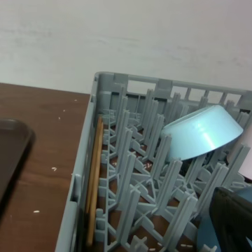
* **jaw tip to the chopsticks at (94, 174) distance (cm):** 22.5
